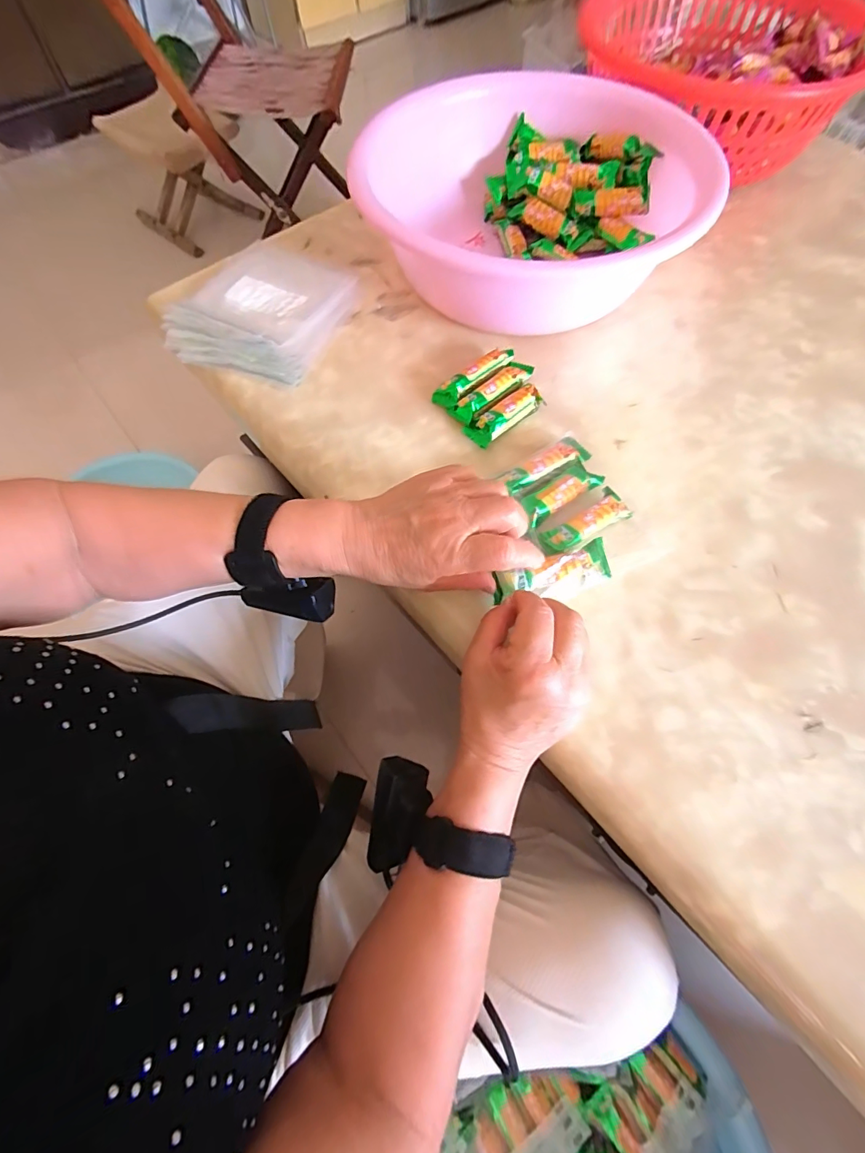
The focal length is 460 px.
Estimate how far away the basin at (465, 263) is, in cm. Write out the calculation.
Edges: (348, 187), (729, 187)
True size: about 38.9 cm
Apparent size = 729 - 348 = 381 px
Distance = focal length * true size / apparent size = 460 * 38.9 / 381 = 47.0 cm
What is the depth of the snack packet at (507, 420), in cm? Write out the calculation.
Edges: (470, 439), (537, 389)
True size: about 7.6 cm
Apparent size = sqrt((537 - 470)^2 + (439 - 389)^2) = 84 px
Distance = focal length * true size / apparent size = 460 * 7.6 / 84 = 41.6 cm
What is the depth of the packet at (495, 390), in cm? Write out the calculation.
Edges: (455, 419), (528, 365)
True size: about 8.6 cm
Apparent size = sqrt((528 - 455)^2 + (419 - 365)^2) = 91 px
Distance = focal length * true size / apparent size = 460 * 8.6 / 91 = 43.5 cm
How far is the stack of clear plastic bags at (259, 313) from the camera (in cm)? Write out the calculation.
Edges: (170, 305), (317, 358)
True size: about 16.4 cm
Apparent size = sqrt((317 - 170)^2 + (358 - 305)^2) = 156 px
Distance = focal length * true size / apparent size = 460 * 16.4 / 156 = 48.4 cm
